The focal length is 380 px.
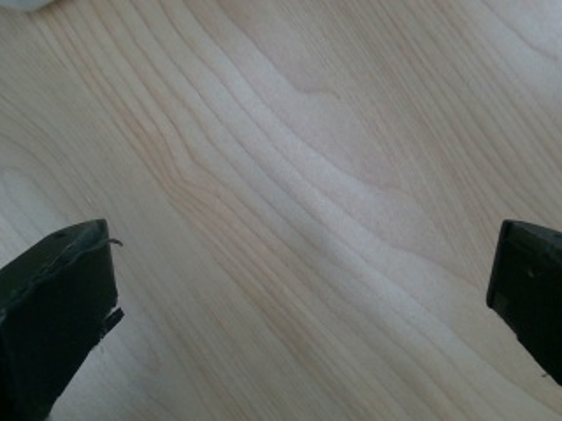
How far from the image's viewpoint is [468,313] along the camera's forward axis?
17.4cm

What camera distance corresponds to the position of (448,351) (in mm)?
173

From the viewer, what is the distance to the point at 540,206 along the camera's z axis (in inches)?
7.02

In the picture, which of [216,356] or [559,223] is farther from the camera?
[559,223]

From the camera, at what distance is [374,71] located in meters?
0.17

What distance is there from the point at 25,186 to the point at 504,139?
0.21m

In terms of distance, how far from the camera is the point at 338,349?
16.6 centimetres

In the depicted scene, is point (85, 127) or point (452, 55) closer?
point (85, 127)

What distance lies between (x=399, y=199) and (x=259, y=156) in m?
0.06

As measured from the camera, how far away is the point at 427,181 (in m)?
0.17

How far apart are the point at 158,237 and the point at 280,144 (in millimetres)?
64

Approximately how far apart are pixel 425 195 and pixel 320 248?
53mm

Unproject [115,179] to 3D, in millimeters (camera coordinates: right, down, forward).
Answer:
(-68, -13, 154)

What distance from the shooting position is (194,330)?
0.16 metres

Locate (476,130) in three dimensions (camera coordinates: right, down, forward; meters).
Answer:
(0.088, -0.036, 0.174)

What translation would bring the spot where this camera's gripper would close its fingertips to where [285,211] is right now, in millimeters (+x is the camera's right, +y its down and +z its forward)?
(-4, -6, 50)

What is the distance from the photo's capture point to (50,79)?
0.493 feet

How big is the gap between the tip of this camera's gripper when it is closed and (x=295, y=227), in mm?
51

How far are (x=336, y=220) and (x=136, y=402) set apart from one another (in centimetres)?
11.3

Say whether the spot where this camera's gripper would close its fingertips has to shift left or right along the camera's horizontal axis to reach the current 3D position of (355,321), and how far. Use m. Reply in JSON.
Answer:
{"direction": "right", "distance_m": 0.027}

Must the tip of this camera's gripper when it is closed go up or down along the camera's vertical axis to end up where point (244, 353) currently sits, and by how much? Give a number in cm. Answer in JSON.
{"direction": "down", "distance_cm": 5.4}

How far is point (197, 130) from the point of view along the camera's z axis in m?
0.16

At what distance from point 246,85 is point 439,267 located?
0.12 m

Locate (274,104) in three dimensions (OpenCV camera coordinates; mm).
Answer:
(-3, -45, 162)

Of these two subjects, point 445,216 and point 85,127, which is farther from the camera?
point 445,216
